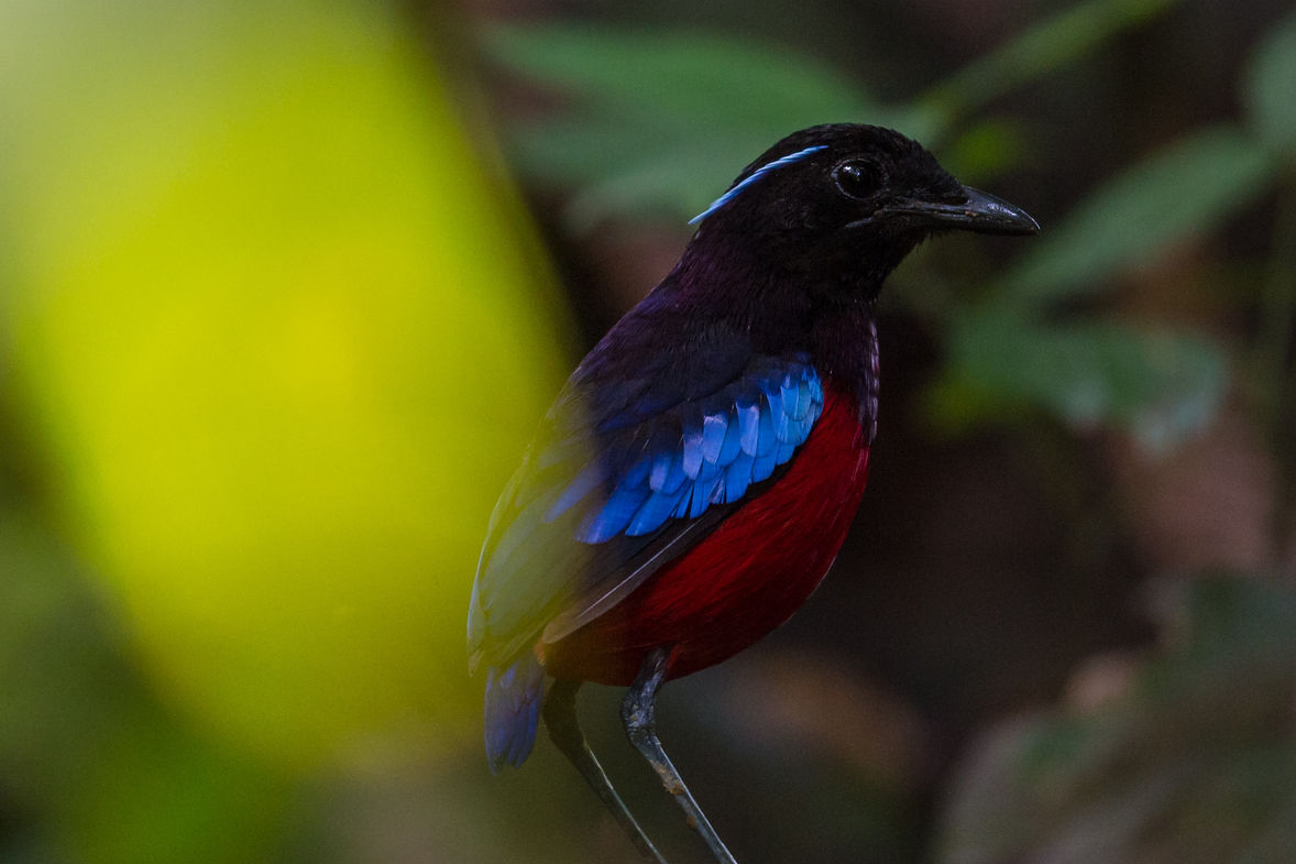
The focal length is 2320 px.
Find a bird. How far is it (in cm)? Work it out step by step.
Pixel: (707, 462)
Edges: (572, 758), (867, 130)
Span in the image = sqrt((867 - 572)^2 + (758 - 130)^2) = 694 px
Actual span ≈ 11.7 cm
Depth = focal length * actual span / span in the image = 2320 * 11.7 / 694 = 39.1 cm
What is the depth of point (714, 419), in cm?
38.9
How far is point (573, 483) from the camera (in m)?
0.376
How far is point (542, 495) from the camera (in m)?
0.374
